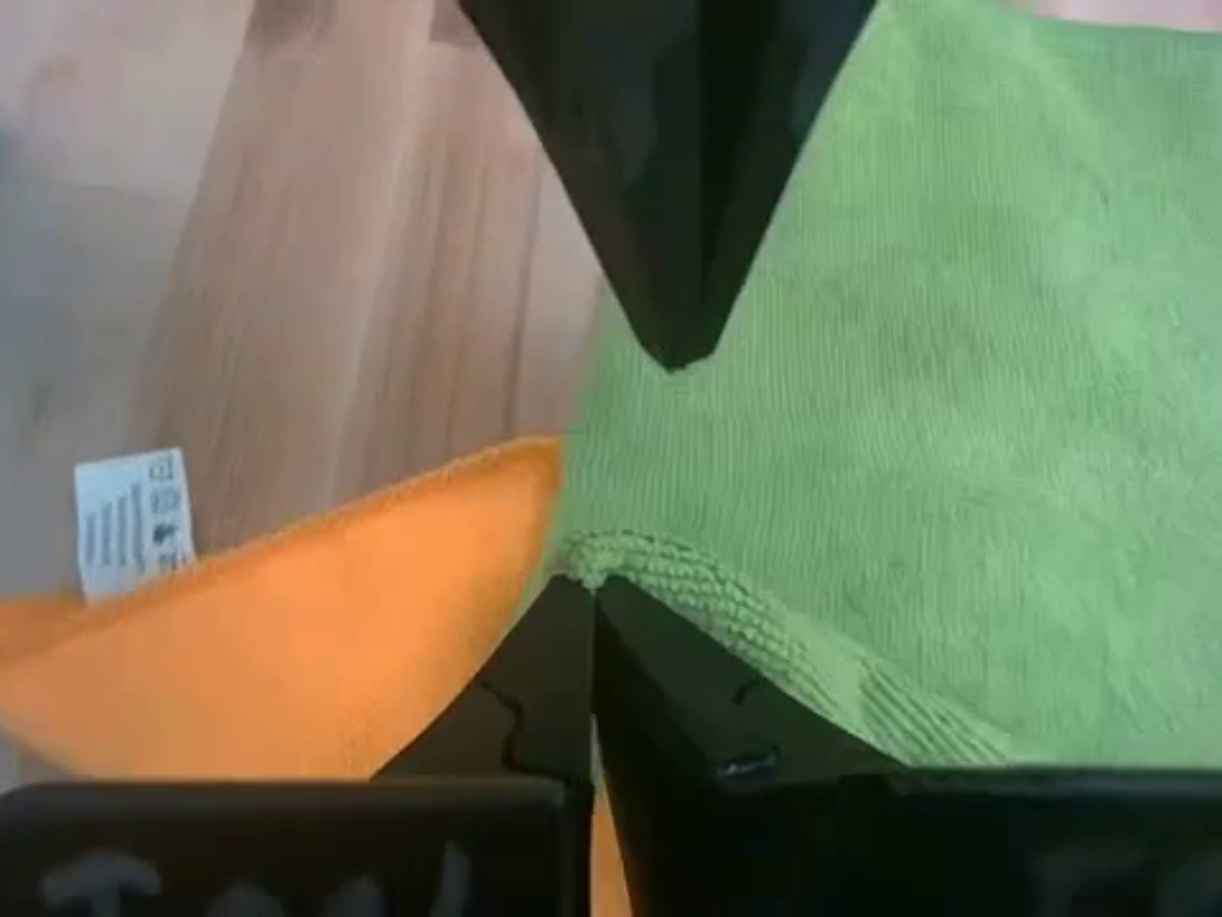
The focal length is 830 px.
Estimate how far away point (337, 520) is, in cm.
15.4
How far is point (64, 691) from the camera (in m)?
0.135
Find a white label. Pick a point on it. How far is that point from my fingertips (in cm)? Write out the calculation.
Where the fingertips would meet: at (585, 604), depth: about 10.9 cm
White label: at (138, 520), depth: about 15.6 cm
Ahead = object depth - fingertip depth = 15.6 - 10.9 = 4.7 cm
Right of the fingertips: about -8.0 cm
Down from the fingertips: about -0.8 cm
Distance = sqrt(ahead^2 + right^2 + down^2) = sqrt(4.7^2 + (-8.0)^2 + (-0.8)^2) = 9.3 cm
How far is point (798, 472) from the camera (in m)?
0.164
